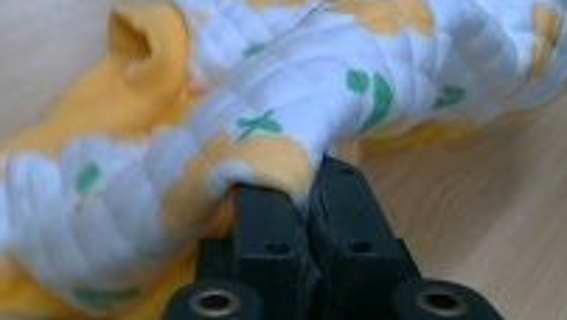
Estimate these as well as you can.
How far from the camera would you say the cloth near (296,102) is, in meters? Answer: 0.120 m
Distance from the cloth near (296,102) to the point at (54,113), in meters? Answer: 0.151 m
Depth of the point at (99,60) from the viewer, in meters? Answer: 0.274 m
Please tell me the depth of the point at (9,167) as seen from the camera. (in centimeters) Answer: 18.3 cm
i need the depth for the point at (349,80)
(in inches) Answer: 5.2 in
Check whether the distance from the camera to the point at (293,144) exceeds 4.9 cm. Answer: yep
